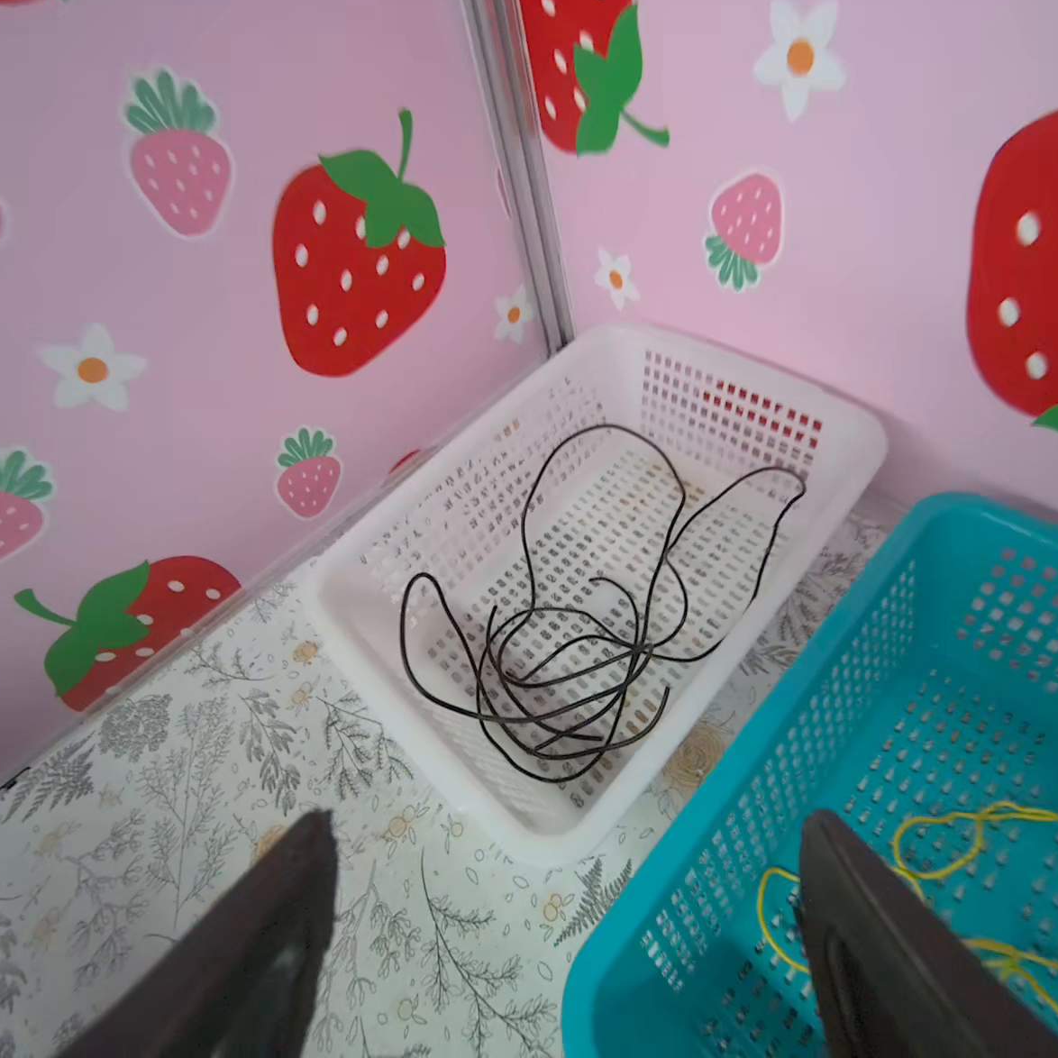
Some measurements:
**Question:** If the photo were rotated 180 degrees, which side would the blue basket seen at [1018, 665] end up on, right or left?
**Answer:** Left

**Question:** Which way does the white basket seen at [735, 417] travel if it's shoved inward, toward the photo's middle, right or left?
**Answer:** Left

